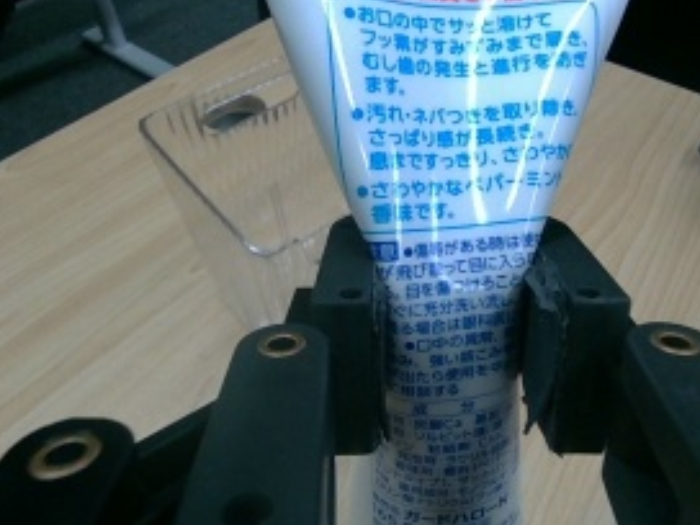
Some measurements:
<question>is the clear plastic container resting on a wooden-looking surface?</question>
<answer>yes, it is</answer>
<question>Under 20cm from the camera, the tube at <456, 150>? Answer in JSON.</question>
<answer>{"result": true}</answer>
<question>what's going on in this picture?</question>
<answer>a black gripper is holding a white tube with blue japanese text above a light wood table, with a clear plastic container behind it.</answer>
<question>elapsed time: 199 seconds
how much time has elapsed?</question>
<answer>199 seconds</answer>
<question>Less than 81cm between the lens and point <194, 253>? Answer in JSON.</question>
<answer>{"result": true}</answer>
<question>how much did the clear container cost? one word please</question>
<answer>unknown</answer>
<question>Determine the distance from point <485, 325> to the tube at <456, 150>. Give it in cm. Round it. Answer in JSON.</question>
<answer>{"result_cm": 3}</answer>
